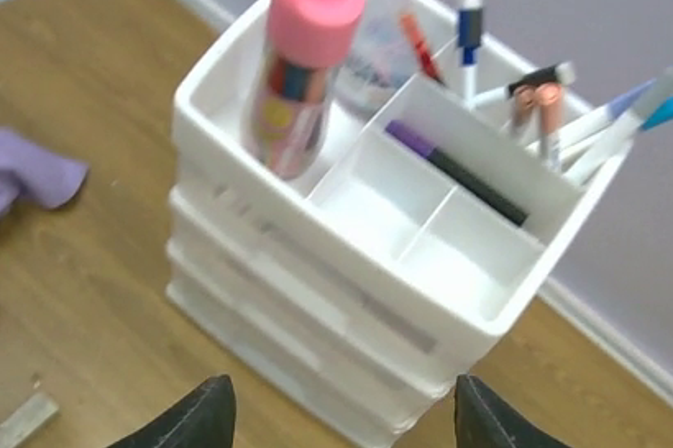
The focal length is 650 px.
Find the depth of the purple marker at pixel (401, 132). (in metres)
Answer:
0.408
